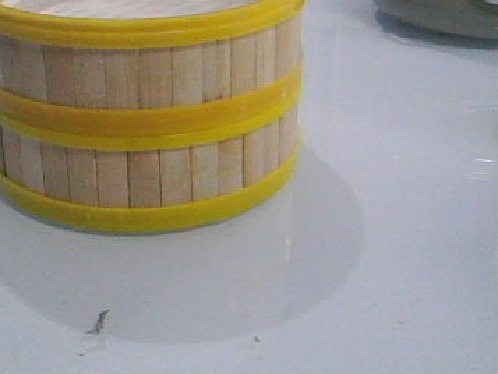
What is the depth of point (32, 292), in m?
0.360
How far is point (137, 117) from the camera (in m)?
0.376
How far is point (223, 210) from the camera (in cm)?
40.9
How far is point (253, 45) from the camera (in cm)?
38.6
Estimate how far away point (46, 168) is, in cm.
40.0
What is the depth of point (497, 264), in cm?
37.6
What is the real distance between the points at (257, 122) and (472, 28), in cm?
36.8
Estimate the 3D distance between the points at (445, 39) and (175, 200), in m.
0.427
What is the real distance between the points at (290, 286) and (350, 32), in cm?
44.2
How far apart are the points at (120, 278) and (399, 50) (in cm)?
43.9
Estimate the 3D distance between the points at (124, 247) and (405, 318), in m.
0.156
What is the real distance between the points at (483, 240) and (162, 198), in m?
0.187
